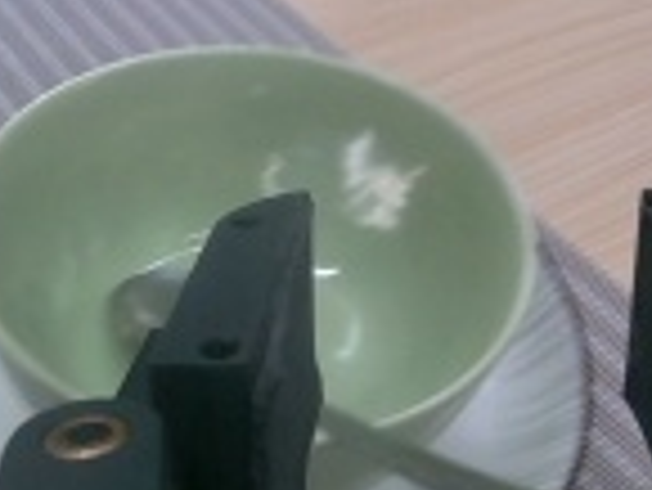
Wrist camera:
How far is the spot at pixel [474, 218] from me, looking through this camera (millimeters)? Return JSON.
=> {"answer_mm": 232}
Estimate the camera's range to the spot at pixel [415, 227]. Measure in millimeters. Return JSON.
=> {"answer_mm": 250}
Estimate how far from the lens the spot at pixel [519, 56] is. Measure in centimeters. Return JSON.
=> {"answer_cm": 40.3}
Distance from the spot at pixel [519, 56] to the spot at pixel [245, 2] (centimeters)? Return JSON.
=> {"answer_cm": 11.8}
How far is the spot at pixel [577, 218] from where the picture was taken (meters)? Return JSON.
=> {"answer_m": 0.332}
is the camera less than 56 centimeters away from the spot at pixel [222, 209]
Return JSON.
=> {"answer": true}
